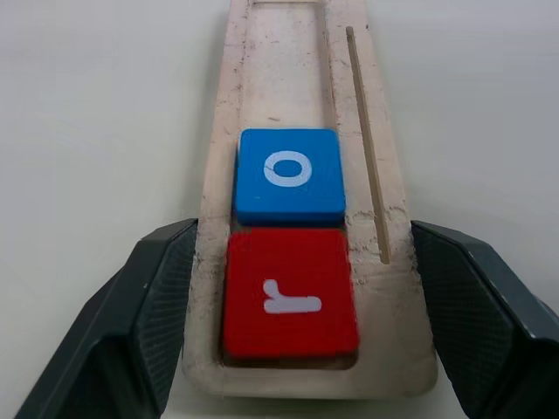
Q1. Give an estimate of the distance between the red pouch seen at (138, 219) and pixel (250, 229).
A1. No red pouch in view.

